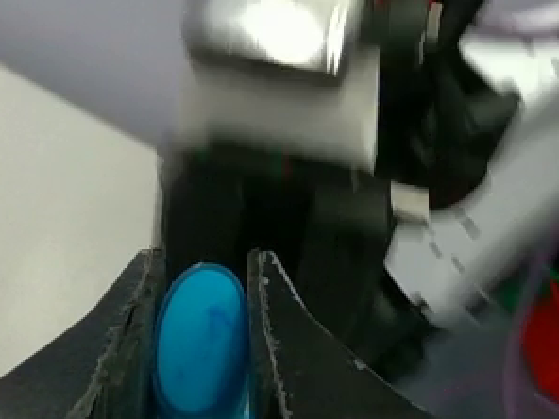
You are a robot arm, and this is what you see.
Please compute the straight-line distance between point [72, 193] and point [338, 144].
A. 48.7 cm
B. 97.2 cm
A

depth check: point [38, 278] vs point [187, 148], which is farther
A. point [187, 148]
B. point [38, 278]
B

Camera distance of point [320, 191]?
A. 12.9 cm
B. 20.1 cm
B

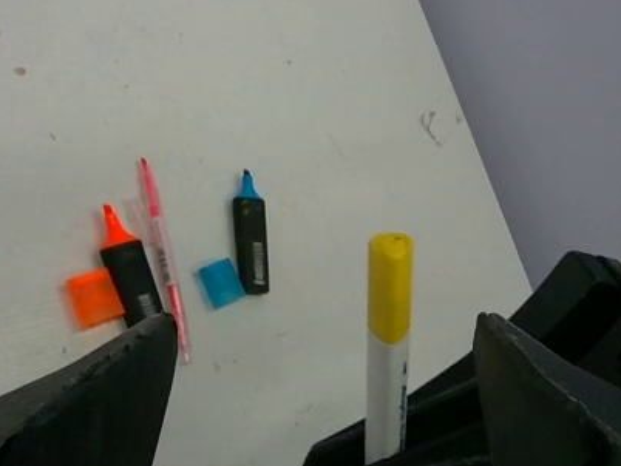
Please compute the straight-line distance between point [462, 144] and point [65, 215].
A. 77.2 cm
B. 49.9 cm
C. 32.2 cm
B

depth check: point [487, 243] vs point [164, 125], which is farther
A. point [487, 243]
B. point [164, 125]
A

Camera distance of point [339, 351]?
A. 22.7 cm
B. 49.7 cm
B

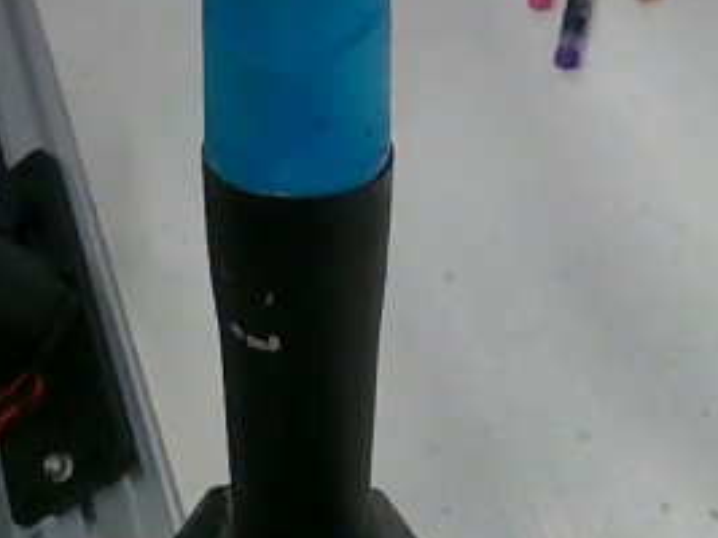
Please compute the straight-line distance between point [122, 208] and point [633, 348].
A. 41.1 cm
B. 61.7 cm
C. 92.6 cm
D. 27.4 cm
D

depth check: point [100, 412] vs point [633, 348], which is farther
A. point [633, 348]
B. point [100, 412]
B

Camera distance of point [122, 208]?
A. 24.1 cm
B. 52.9 cm
B

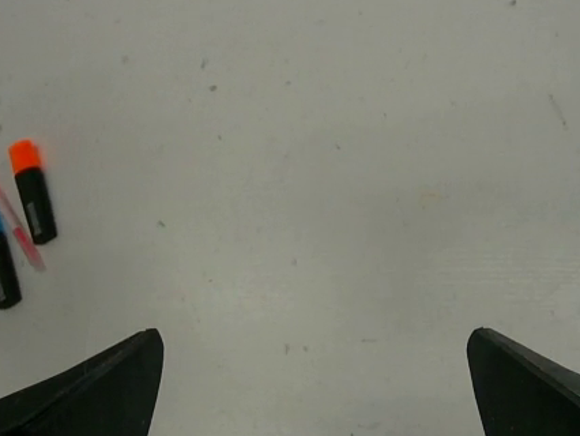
Please compute the straight-line distance between point [456, 315] and point [202, 405].
A. 20.7 cm
B. 35.4 cm
A

depth check: point [474, 315] vs point [217, 391], which is farther
A. point [474, 315]
B. point [217, 391]
B

Camera distance of point [289, 141]?
A. 20.1 cm
B. 43.2 cm
B

